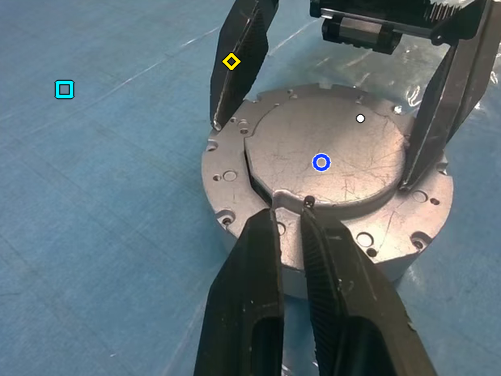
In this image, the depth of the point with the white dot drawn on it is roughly 4.9 inches.
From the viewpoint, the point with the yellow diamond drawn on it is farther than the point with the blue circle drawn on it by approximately 1.0 inches.
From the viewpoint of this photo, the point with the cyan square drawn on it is 9.2 inches away.
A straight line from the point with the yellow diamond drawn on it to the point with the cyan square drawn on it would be 6.4 inches long.
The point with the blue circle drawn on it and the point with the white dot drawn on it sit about 1.1 inches from each other.
